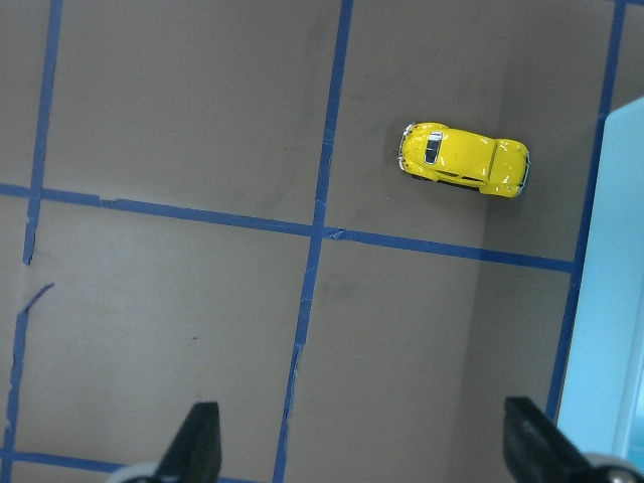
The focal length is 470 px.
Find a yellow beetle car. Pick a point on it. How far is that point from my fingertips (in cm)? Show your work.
Where the fingertips would meet: at (359, 413), depth ≈ 16.0 cm
Yellow beetle car: at (439, 153), depth ≈ 38.2 cm
Ahead = object depth - fingertip depth = 38.2 - 16.0 = 22.2 cm
Right of the fingertips ≈ 8.0 cm
Down from the fingertips ≈ -13.0 cm
Total distance = √(ahead² + right² + down²) = √(22.2² + 8.0² + (-13.0)²) = 26.9 cm
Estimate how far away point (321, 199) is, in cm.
41.2
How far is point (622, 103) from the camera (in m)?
0.412
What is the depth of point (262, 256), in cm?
41.5
